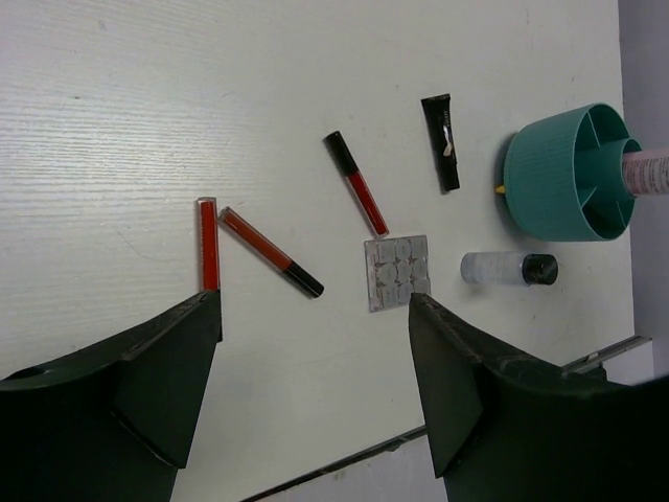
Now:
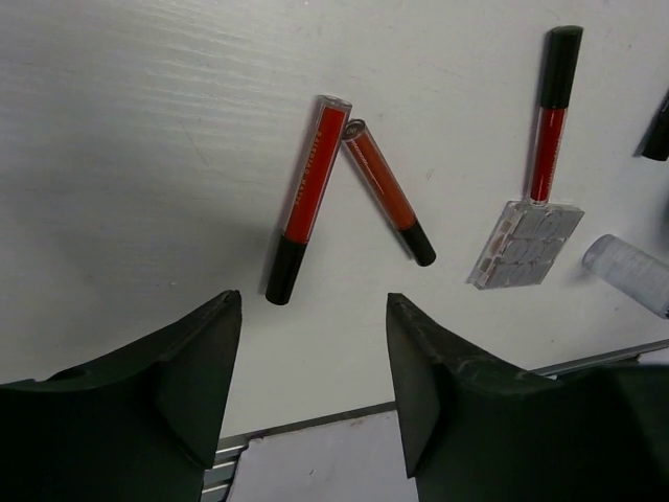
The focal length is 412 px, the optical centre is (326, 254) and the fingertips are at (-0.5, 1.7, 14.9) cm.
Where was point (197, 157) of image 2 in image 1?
[131, 250]
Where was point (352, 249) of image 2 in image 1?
[259, 296]
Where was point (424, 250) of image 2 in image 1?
[310, 282]
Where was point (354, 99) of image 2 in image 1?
[219, 196]
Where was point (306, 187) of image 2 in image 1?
[205, 254]
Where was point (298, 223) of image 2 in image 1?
[209, 279]
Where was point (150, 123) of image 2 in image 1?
[94, 234]
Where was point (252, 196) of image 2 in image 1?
[175, 269]
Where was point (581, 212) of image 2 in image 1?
[424, 236]
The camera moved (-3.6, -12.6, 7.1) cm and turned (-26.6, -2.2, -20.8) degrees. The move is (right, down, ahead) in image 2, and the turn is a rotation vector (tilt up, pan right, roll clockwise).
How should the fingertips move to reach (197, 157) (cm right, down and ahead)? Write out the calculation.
In image 1: (131, 250)
Lens distortion: small
With the camera's turn undone = (131, 250) rotated by (26.6, 2.2, 20.8) degrees = (174, -33)
Shift in y = -33 - 157 = -190 px
Pixels from centre = -33 - 254 = -287 px
Depth = (focal length · move down - pixels from centre · move ahead) / shift = (412 · (-12.6) - (-287) · 7.1) / (-190) = (-5191.2 - (-2037.7)) / (-190) = -3153.5 / (-190) = 16.6 cm
Right of the camera = (x - centre x) · depth / focal length = (197 - 326) · 16.6 / 412 = -5.2 cm
Down from the camera = (y - centre y) · depth / focal length = (157 - 254) · 16.6 / 412 = -3.9 cm
Offset = (right, down, depth) - fingertips = (-5.2, -3.9, 16.6) - (-0.5, 1.7, 14.9) = (-4.7, -5.6, 1.7) cm
Between the fingers? no
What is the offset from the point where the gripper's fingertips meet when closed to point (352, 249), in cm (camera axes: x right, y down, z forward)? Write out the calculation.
In image 1: (259, 296)
Lens distortion: small
With the camera's turn undone = (259, 296) rotated by (26.6, 2.2, 20.8) degrees = (296, 76)
Shift in y = 76 - 249 = -173 px
Pixels from centre = 76 - 254 = -178 px
Depth = (focal length · move down - pixels from centre · move ahead) / shift = (412 · (-12.6) - (-178) · 7.1) / (-173) = (-5191.2 - (-1263.8)) / (-173) = -3927.4 / (-173) = 22.7 cm
Right of the camera = (x - centre x) · depth / focal length = (352 - 326) · 22.7 / 412 = 1.4 cm
Down from the camera = (y - centre y) · depth / focal length = (249 - 254) · 22.7 / 412 = -0.3 cm
Offset = (right, down, depth) - fingertips = (1.4, -0.3, 22.7) - (-0.5, 1.7, 14.9) = (1.9, -2.0, 7.8) cm
Between the fingers? no
